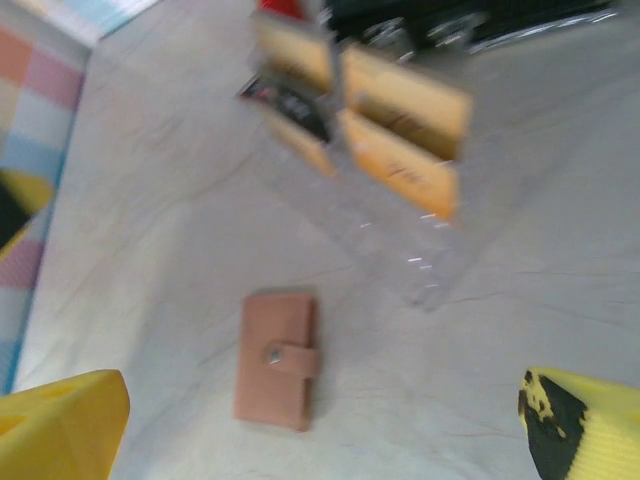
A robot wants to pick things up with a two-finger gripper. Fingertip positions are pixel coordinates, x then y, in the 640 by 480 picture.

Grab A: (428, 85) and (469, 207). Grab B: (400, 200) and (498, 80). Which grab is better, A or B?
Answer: B

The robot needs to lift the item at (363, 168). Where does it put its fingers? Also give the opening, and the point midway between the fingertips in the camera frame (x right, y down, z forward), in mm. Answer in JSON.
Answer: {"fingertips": [[369, 182], [423, 47]], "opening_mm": 85, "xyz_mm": [47, -73, 226]}

